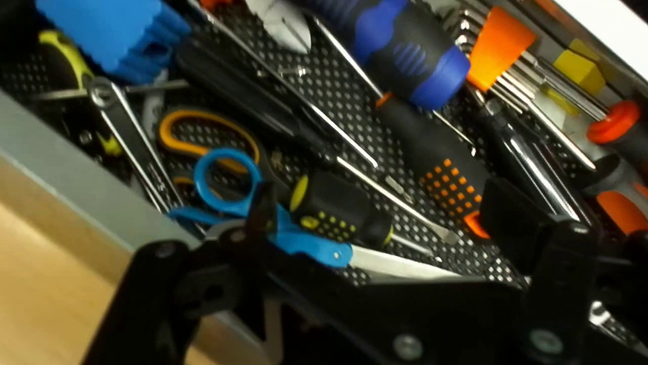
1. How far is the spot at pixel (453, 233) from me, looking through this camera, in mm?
I'd say 276mm.
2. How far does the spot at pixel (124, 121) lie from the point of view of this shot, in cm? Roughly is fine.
Depth: 23cm.
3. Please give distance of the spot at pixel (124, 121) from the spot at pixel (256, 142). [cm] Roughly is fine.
~8cm
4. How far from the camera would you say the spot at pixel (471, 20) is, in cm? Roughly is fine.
24cm from the camera.
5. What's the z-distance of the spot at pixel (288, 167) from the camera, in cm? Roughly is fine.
The depth is 27cm.
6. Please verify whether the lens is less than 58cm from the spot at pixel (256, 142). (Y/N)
Y
